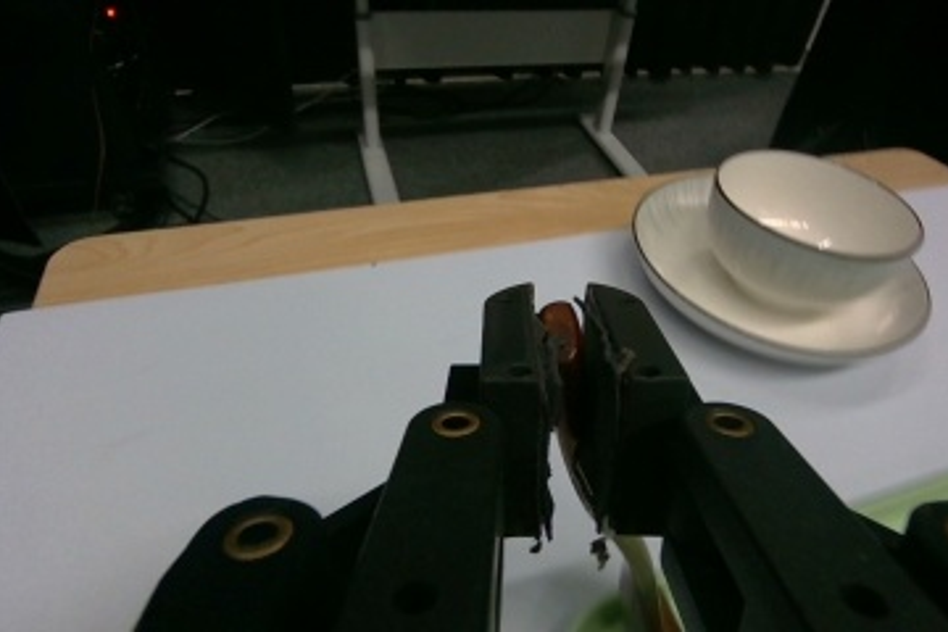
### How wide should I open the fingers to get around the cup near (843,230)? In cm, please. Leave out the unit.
9.7

